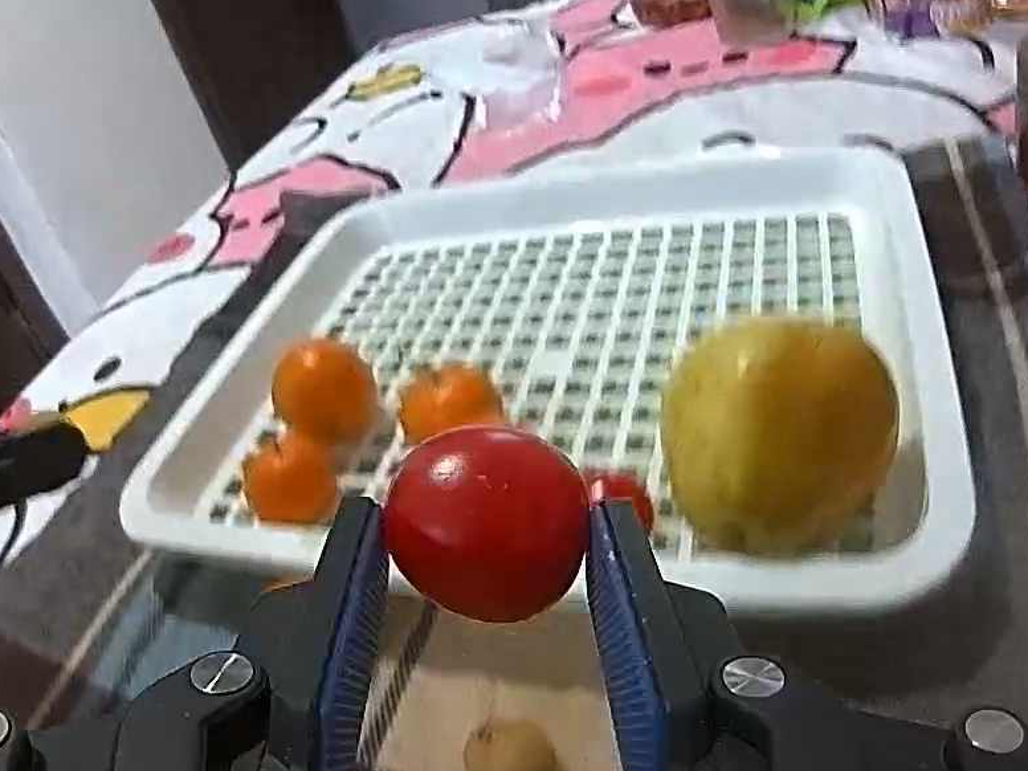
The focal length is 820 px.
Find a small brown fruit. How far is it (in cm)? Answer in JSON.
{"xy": [512, 757], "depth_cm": 19.2}
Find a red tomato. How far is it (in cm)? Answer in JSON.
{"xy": [486, 538], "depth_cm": 10.9}
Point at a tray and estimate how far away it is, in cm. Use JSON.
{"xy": [900, 281], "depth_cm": 28.4}
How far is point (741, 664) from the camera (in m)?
0.079
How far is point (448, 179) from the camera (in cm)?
56.6
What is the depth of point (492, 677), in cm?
23.8
